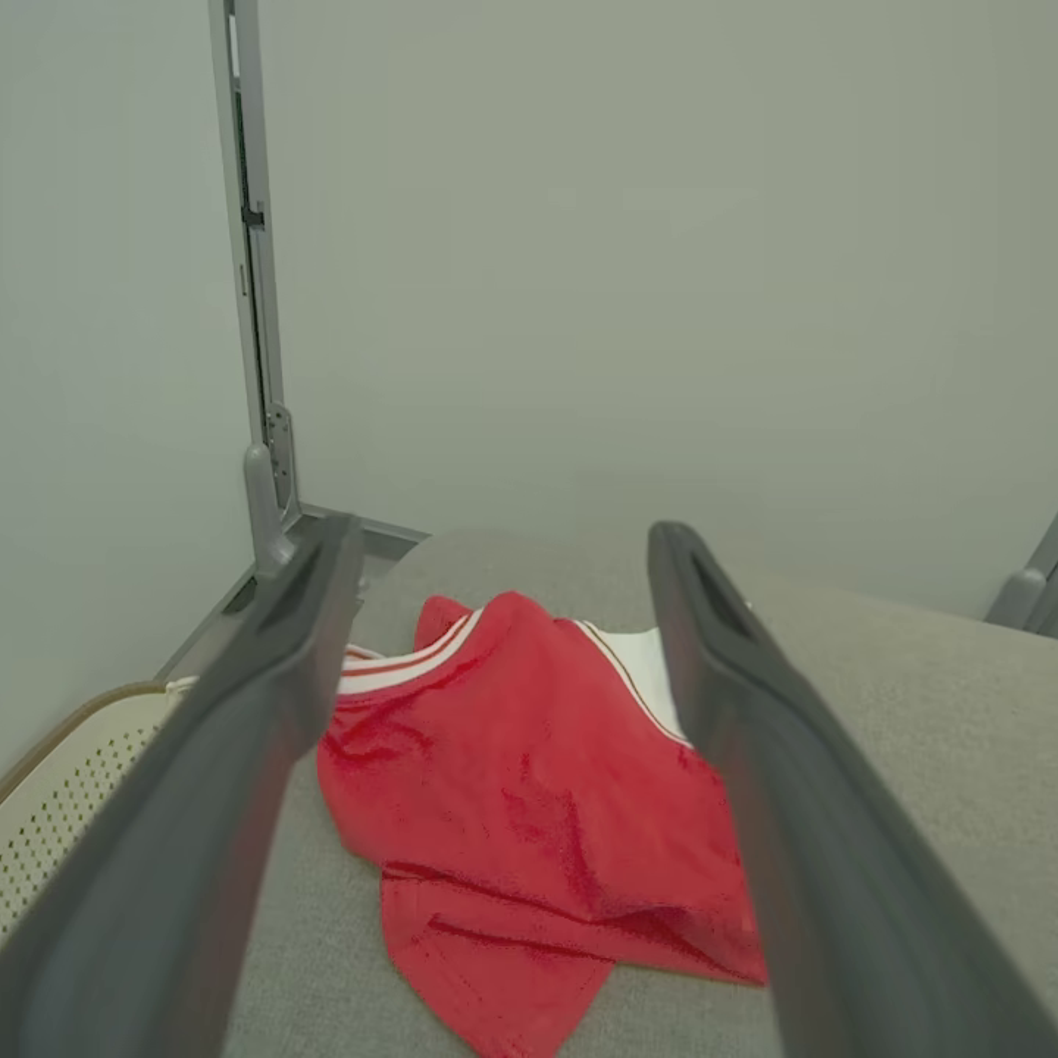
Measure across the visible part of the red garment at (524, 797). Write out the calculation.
Real size ≈ 21.5 cm
Endpoints: (460, 606), (592, 996)
Apparent size = √((592 - 460)² + (996 - 606)²) = 412 px
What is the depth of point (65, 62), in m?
0.494
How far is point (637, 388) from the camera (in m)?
0.845
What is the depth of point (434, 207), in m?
0.800
